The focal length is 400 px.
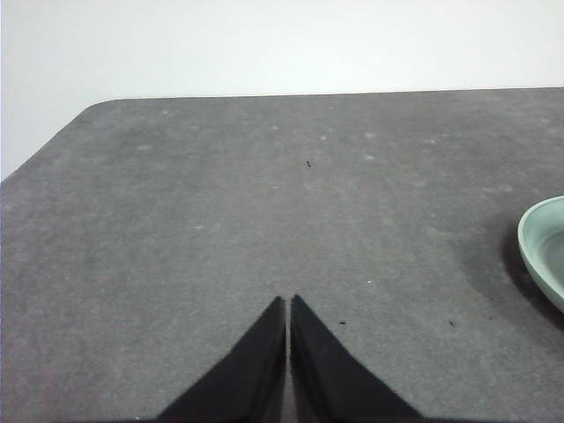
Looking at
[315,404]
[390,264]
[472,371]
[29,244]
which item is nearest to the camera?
[315,404]

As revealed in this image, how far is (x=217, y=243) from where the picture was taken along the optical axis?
0.344 m

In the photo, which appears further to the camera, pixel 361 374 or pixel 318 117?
pixel 318 117

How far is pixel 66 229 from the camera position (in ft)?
1.186

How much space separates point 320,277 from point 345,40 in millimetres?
483

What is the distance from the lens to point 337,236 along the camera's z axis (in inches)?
13.77

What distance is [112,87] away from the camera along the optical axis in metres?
0.671

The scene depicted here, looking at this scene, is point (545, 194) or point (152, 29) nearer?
point (545, 194)

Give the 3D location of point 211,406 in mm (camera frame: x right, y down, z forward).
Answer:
(-13, 34, 70)

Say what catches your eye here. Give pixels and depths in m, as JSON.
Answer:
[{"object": "green plate", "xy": [539, 248], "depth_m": 0.325}, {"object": "desk", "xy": [98, 109], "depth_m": 0.643}]

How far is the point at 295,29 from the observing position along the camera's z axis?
639mm

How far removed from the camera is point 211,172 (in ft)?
1.492

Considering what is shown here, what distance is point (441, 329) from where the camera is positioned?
0.865 ft

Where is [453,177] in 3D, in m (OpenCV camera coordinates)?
(0.181, -0.038, 0.440)

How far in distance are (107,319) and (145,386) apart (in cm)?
6.5

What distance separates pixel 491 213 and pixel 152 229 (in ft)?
1.032

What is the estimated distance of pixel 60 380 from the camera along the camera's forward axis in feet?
0.768

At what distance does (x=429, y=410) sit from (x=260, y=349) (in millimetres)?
170
